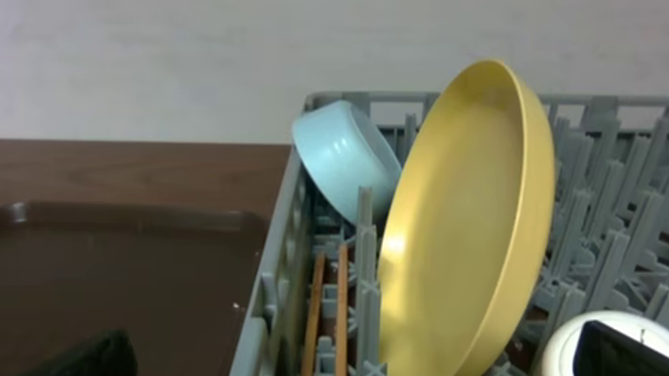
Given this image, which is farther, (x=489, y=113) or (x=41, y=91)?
(x=41, y=91)

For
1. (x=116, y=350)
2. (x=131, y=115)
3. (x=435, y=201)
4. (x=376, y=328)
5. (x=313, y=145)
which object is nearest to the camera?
(x=116, y=350)

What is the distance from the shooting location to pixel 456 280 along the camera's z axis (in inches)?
10.38

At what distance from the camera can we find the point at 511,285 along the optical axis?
16.0 centimetres

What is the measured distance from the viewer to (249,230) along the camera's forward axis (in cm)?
43.4

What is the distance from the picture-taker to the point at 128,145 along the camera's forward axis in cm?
61.7

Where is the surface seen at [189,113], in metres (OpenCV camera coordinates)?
(-0.193, -0.099, 0.602)

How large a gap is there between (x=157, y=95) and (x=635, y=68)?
0.617m

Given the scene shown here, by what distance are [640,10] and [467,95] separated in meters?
0.415

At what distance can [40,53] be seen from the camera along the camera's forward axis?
0.573m

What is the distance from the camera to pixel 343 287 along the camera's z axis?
13.30 inches

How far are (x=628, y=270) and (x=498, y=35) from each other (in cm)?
32.6

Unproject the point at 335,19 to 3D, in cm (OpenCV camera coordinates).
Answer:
(0.1, -20.1, 54.1)

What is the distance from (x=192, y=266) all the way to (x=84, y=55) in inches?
13.97

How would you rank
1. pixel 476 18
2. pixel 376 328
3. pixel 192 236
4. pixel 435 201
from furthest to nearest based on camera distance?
pixel 476 18
pixel 192 236
pixel 435 201
pixel 376 328

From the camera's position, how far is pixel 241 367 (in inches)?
6.98

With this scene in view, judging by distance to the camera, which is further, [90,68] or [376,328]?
[90,68]

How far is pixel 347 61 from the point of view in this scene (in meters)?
0.563

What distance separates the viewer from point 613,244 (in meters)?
0.273

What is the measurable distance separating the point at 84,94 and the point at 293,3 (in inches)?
11.94

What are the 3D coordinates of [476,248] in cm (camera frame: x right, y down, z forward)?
(8.2, 3.5, 25.3)

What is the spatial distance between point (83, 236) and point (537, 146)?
0.413m

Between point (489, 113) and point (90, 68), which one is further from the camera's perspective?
point (90, 68)
